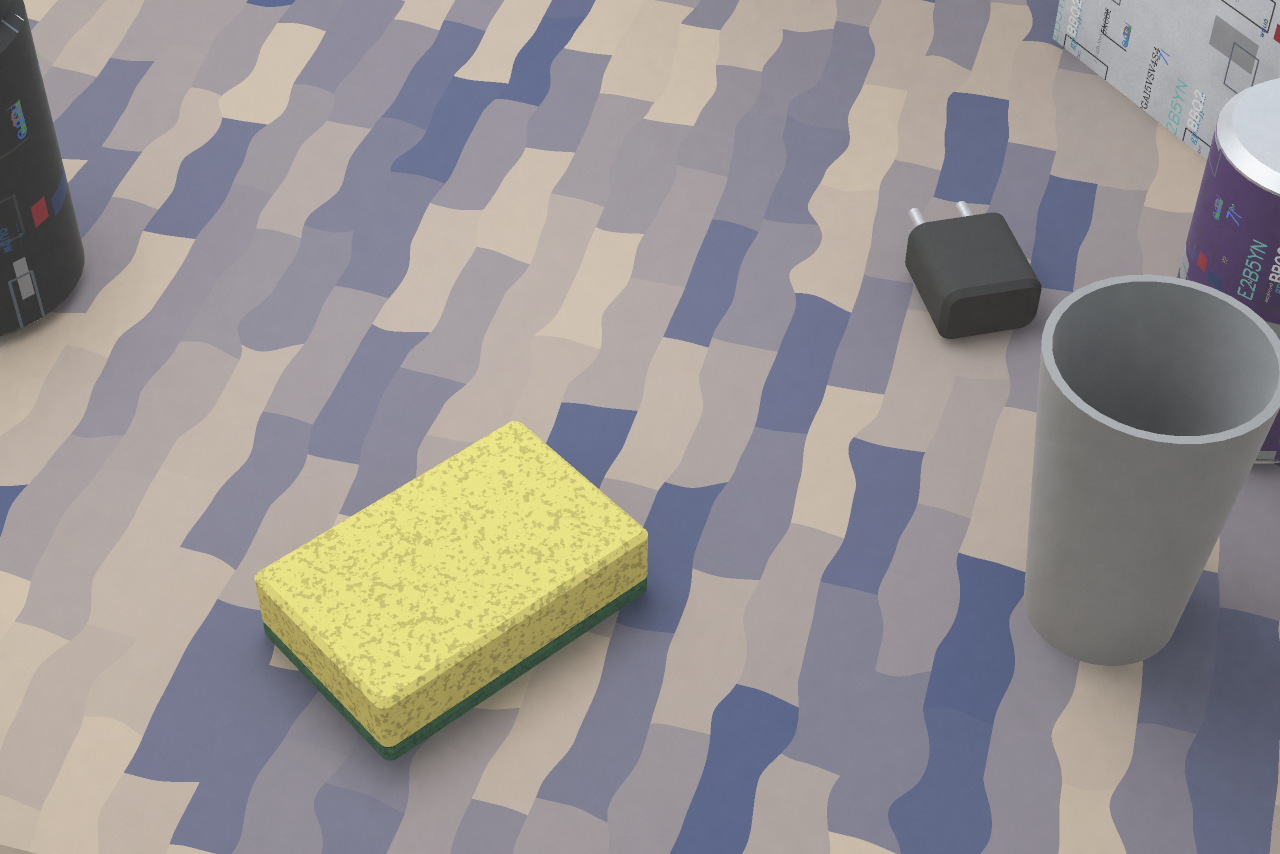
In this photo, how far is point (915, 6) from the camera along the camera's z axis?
91.4 centimetres

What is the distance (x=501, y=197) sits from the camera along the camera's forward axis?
0.819m

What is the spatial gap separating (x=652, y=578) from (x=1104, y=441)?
16.8cm

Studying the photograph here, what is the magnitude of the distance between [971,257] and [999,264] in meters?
0.010

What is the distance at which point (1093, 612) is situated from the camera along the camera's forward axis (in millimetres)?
639

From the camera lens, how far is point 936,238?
0.766 metres

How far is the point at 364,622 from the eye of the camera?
63.1cm

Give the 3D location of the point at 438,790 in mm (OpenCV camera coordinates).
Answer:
(-61, 109, 624)

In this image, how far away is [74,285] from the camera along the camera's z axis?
77.1 centimetres

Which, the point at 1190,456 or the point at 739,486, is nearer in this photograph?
the point at 1190,456

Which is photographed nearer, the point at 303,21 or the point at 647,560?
the point at 647,560

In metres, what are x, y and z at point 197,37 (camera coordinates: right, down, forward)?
(-0.190, -0.168, 0.893)

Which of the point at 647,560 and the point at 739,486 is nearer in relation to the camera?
the point at 647,560

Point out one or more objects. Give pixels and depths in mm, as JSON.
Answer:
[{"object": "cup", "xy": [1130, 485], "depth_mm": 589}, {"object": "sponge", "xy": [452, 587], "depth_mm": 641}]

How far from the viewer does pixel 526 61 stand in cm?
88.3

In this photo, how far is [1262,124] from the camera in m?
0.656

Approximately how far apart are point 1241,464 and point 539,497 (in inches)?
8.59

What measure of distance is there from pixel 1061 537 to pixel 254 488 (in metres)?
0.272
